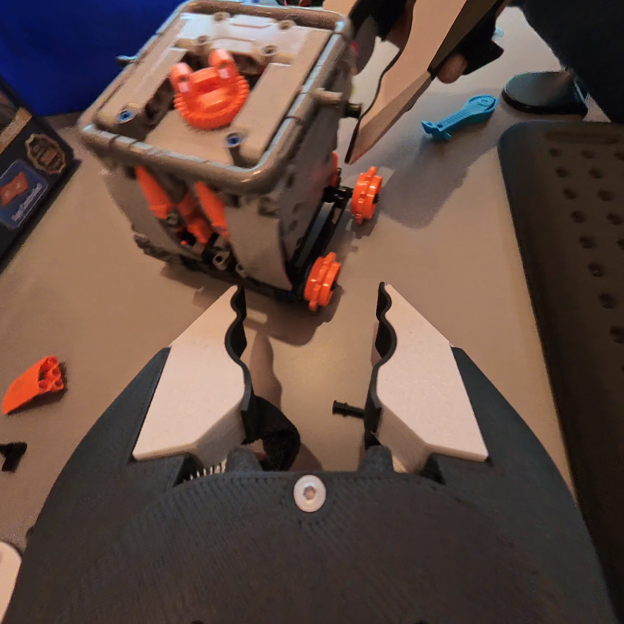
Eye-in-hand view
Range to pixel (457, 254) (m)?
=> 0.199 m
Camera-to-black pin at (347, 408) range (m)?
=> 0.158 m
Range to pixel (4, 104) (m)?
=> 0.208 m
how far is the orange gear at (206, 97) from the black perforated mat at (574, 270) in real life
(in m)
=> 0.225 m
